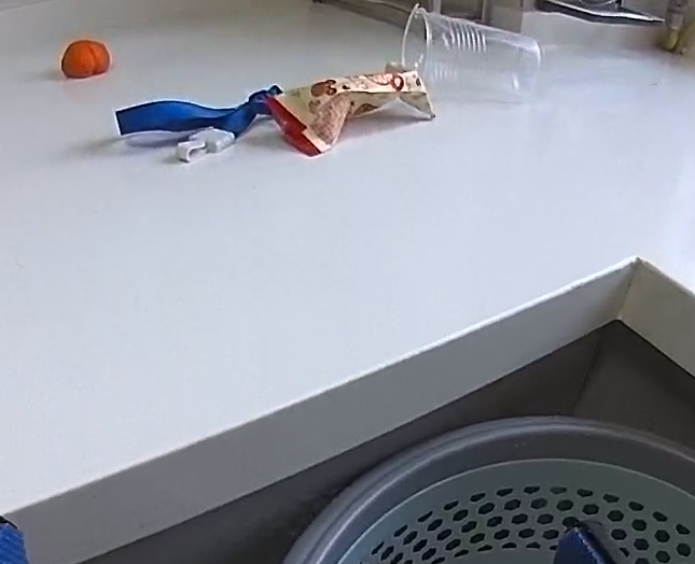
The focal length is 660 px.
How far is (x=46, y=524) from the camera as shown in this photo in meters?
0.17

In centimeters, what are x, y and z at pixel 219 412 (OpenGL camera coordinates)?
(-3.9, -4.0, -19.9)

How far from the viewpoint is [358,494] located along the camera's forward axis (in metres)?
0.26

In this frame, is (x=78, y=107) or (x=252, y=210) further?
(x=78, y=107)

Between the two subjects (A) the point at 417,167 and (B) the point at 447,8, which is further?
(B) the point at 447,8

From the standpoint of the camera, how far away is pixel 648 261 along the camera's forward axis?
0.30m

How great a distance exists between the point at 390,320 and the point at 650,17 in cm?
61.3

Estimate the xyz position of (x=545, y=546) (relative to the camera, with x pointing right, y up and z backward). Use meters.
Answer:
(0.112, -0.143, -0.333)

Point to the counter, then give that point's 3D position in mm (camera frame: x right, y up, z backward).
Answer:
(75, 308), at (-103, -9, -237)

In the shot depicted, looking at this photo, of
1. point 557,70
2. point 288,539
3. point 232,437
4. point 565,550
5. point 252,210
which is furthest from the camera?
point 557,70

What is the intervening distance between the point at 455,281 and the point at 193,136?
7.14 inches

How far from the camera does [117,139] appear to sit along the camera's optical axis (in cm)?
37.6

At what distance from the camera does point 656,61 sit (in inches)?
27.88

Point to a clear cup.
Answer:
(468,55)

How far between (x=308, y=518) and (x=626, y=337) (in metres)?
0.20

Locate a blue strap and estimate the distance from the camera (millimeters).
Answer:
(183, 120), 363 millimeters

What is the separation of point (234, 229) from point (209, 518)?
0.13 m

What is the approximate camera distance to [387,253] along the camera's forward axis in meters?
0.28

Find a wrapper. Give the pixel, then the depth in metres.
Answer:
(344,109), 0.375 metres

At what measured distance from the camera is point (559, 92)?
526 mm

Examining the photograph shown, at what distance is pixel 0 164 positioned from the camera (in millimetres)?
344
